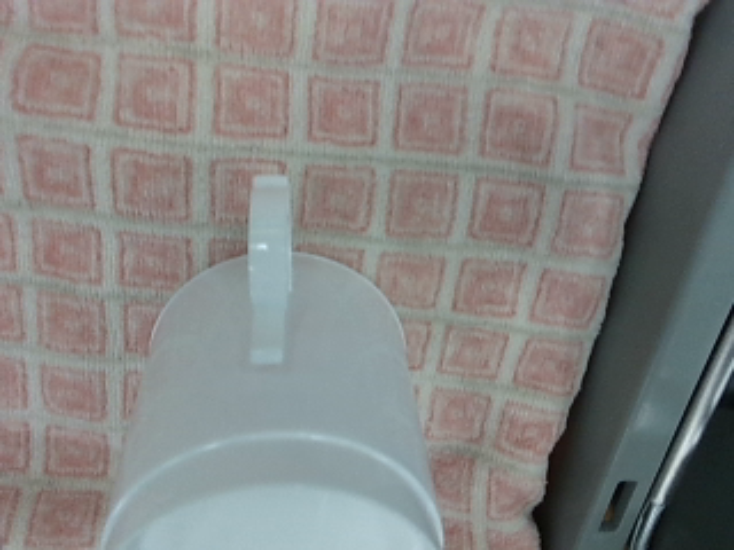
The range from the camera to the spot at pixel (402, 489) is 5 in.
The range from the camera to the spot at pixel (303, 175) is 7 in.
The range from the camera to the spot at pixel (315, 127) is 7 in.
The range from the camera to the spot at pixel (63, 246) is 7 in.
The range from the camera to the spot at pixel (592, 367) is 8 in.
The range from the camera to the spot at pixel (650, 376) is 7 in.
